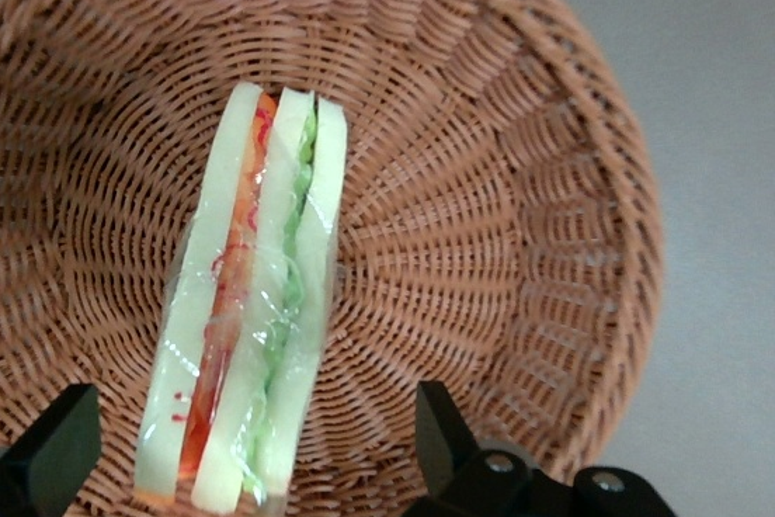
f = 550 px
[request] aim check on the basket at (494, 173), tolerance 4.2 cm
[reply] no
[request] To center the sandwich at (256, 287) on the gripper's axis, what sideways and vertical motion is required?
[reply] left by 1.1 cm and up by 3.1 cm
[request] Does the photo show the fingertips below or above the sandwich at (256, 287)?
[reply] below
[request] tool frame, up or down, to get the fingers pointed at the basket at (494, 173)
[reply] up
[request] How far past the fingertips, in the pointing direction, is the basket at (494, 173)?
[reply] roughly 8.6 cm
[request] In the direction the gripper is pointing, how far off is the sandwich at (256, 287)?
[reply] roughly 1.1 cm
